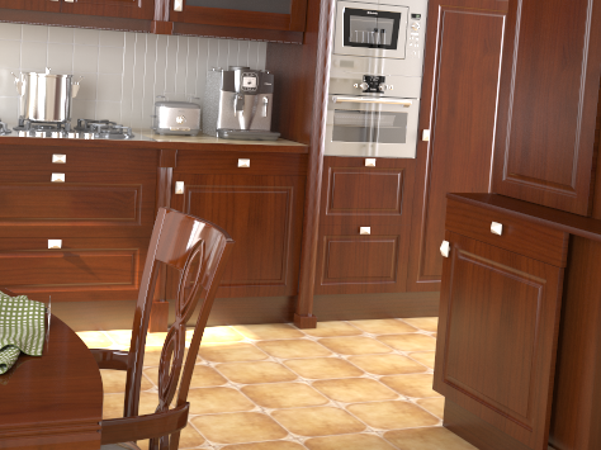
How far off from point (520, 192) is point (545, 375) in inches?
26.0

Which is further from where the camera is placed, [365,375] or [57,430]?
[365,375]

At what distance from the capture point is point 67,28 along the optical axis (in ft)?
16.5

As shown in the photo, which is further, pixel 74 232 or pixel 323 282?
pixel 323 282

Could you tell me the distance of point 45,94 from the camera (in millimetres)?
4647

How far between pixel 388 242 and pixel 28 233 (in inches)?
64.9

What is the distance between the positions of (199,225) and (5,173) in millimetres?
2778

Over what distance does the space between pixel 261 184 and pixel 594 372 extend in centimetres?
212

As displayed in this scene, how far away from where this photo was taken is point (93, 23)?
4.62 m

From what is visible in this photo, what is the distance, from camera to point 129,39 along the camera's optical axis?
514 cm

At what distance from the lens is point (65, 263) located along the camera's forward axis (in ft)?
15.1

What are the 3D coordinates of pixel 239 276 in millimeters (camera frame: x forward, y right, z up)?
(4933, -268, -225)

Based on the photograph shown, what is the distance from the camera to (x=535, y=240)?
325 centimetres

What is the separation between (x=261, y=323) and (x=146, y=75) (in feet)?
4.17

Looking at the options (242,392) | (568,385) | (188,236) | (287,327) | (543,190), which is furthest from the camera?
(287,327)

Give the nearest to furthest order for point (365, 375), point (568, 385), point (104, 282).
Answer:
point (568, 385), point (365, 375), point (104, 282)

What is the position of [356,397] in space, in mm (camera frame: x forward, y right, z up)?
(4077, 204, -619)

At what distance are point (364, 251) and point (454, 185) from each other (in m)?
0.55

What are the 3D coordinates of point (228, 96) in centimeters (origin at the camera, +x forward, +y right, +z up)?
(500, -32, 57)

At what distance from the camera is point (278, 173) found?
4.92m

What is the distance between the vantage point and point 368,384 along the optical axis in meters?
4.24

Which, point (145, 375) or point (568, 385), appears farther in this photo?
point (145, 375)

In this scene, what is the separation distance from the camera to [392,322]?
5240mm
